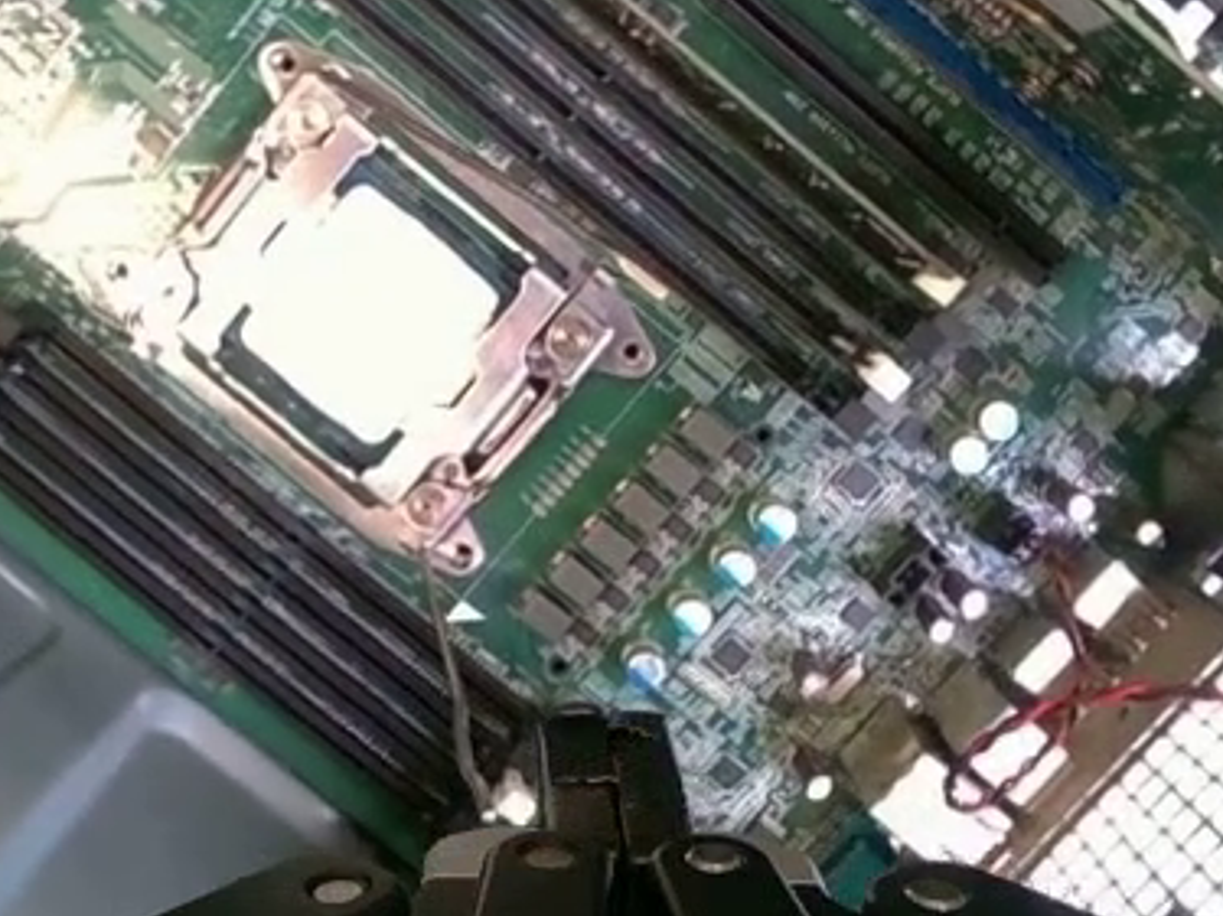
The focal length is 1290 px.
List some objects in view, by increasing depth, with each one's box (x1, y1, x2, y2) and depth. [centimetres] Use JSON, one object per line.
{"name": "black cable", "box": [417, 551, 492, 815], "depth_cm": 27.4}
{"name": "black RAM slot", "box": [13, 329, 525, 760], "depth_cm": 27.6}

